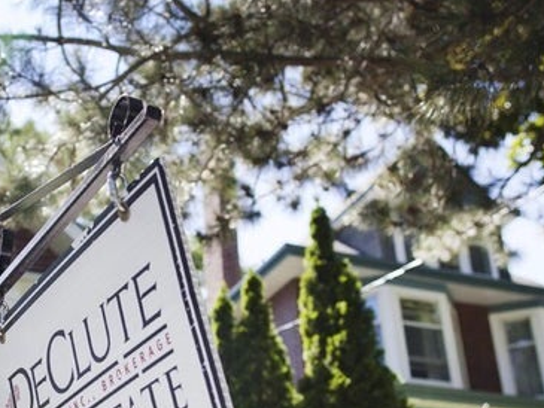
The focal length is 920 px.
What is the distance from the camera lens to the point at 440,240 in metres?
8.13

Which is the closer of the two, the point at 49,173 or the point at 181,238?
the point at 181,238

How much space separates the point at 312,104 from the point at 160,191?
5850 millimetres

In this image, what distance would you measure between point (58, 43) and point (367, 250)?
15.1 meters

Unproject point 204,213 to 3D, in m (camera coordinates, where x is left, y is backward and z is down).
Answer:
(0.62, -8.50, 0.09)

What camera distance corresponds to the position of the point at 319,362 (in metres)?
12.4

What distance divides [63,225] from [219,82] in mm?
5010

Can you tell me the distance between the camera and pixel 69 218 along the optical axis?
2.21 m

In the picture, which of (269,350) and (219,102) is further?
(269,350)

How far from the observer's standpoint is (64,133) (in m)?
6.56

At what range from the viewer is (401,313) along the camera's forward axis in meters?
19.4

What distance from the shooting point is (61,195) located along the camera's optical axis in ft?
20.0

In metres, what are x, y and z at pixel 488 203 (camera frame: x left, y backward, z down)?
(-1.67, -7.73, 0.01)

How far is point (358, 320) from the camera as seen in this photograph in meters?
12.4

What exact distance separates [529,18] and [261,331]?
8.16 m

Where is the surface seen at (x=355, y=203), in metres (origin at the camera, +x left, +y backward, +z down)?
(-0.72, -8.59, 0.00)

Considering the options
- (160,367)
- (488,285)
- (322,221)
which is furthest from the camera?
(488,285)

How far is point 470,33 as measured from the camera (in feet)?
19.5

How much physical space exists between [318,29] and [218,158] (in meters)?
1.35

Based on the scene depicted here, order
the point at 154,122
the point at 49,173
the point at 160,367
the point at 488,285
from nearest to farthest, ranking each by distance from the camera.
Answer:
the point at 160,367
the point at 154,122
the point at 49,173
the point at 488,285

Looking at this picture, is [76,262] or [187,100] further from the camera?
[187,100]

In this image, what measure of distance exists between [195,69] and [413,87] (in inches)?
62.6

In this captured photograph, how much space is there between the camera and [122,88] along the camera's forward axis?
6.79 meters
